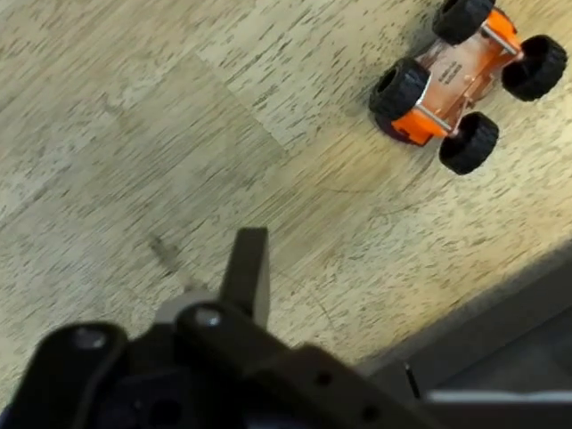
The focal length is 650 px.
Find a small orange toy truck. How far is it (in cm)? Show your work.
Pixel: (432, 86)
Edge pixels: (413, 143), (514, 26)
Apparent span = √((514 - 413)² + (143 - 26)²) = 155 px
Real span ≈ 6.8 cm
Depth = focal length × real span / apparent span = 650 × 6.8 / 155 = 28.5 cm
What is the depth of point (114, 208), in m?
0.322
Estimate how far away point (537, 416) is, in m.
0.093
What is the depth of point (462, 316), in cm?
36.2
